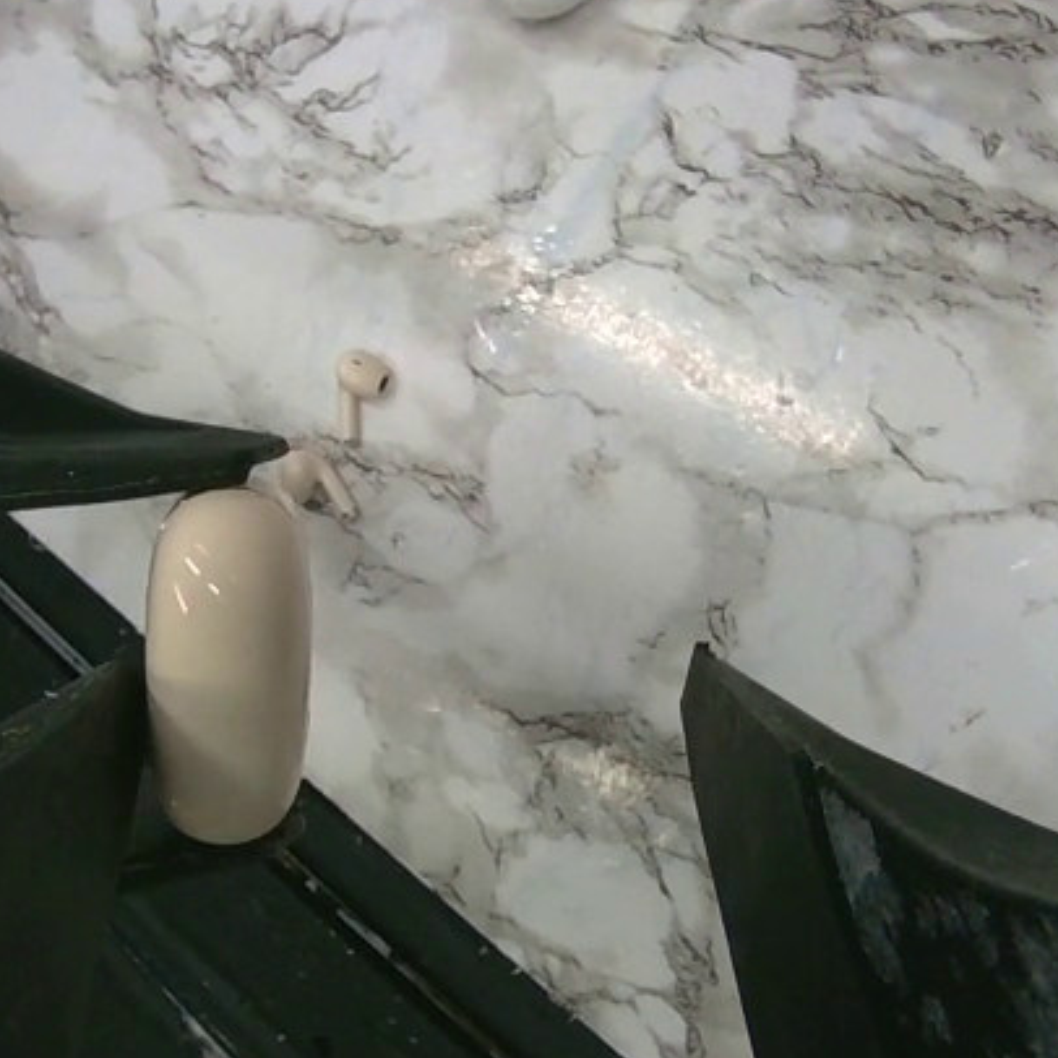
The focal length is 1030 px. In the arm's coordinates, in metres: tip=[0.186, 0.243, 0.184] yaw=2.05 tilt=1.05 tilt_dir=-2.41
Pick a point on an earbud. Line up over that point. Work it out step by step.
Earbud: at (363, 373)
Going straight down, the gripper lands at: (665, 680)
Gap right in the picture ~ -0.093 m
Gap up in the picture ~ 0.103 m
Picture right, in the arm's axes = (cos(yaw), sin(yaw)) = (cos(2.05), sin(2.05)) = (-0.461, 0.887)
Picture up, in the arm's axes = (-sin(yaw), cos(yaw)) = (-0.887, -0.461)
Move = gap right * picture right + gap up * picture up = -0.093 * (-0.461, 0.887) + 0.103 * (-0.887, -0.461) = (-0.048, -0.130) m
Goal = tip + move = (0.186, 0.243) + (-0.048, -0.130) = (0.138, 0.113) m
Length of the move = sqrt((-0.048)**2 + (-0.130)**2) = 0.139 m
Lined up already (within 0.02 m)? 0.139 >= 0.02, so no
